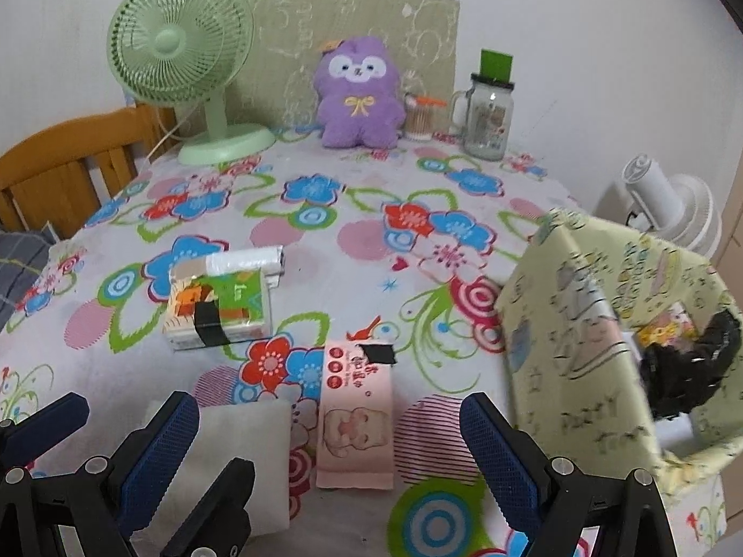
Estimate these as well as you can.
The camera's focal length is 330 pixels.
If the robot turns its camera a little to the left, does the yellow-green patterned fabric bin at (x=583, y=322) move toward the middle of the view? No.
Viewed in portrait after an anticlockwise quarter-turn, does the folded white cloth at (x=246, y=451) lie toward the top or bottom? Bottom.
